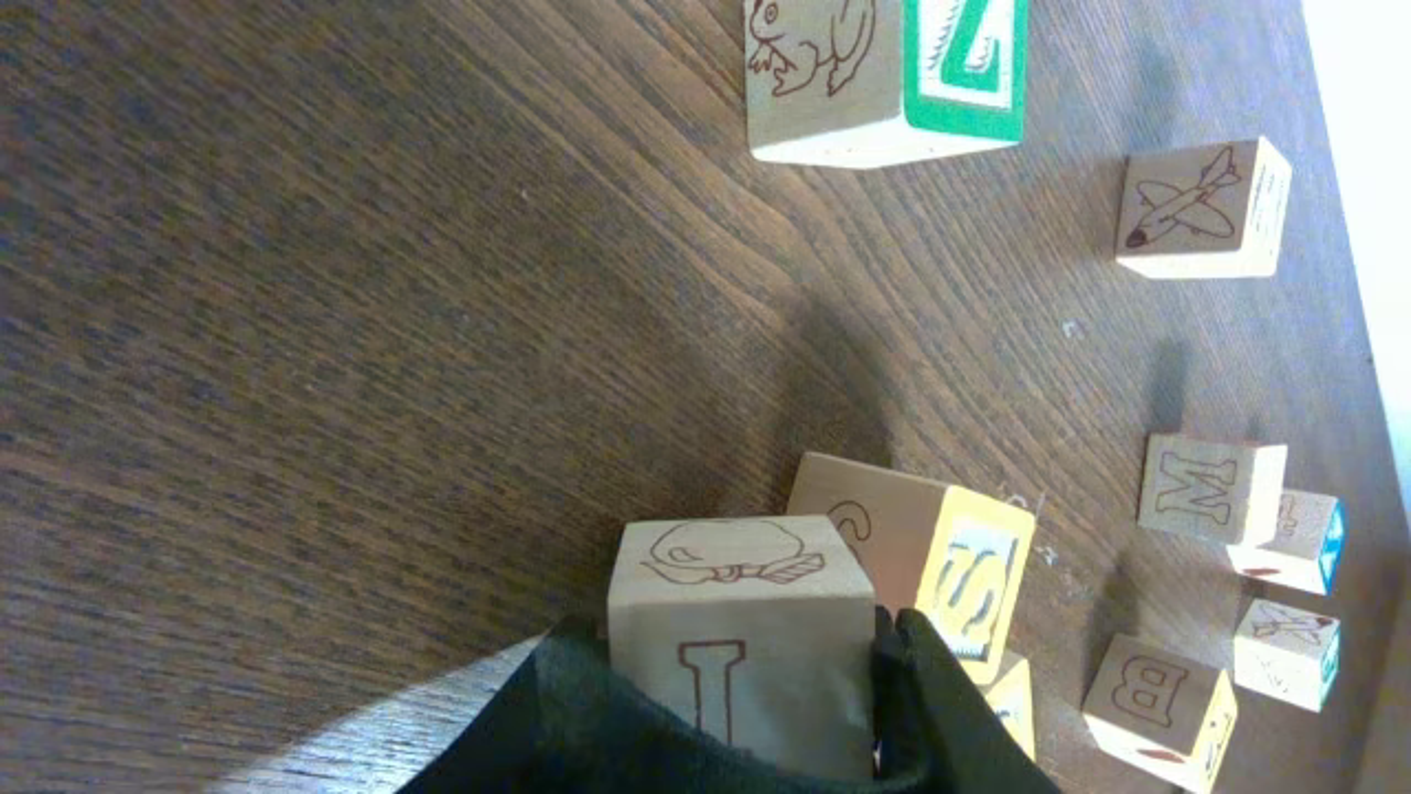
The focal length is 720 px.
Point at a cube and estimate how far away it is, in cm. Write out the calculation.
Pixel: (741, 618)
Edge pixels: (611, 648), (869, 648)
Size in pixels = 869 - 611 = 258 px
Physical size: about 2.8 cm
Depth = focal length * physical size / size in pixels = 720 * 2.8 / 258 = 7.8 cm
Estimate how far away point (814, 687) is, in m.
0.08
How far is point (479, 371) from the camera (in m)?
0.10
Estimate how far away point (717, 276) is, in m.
0.12
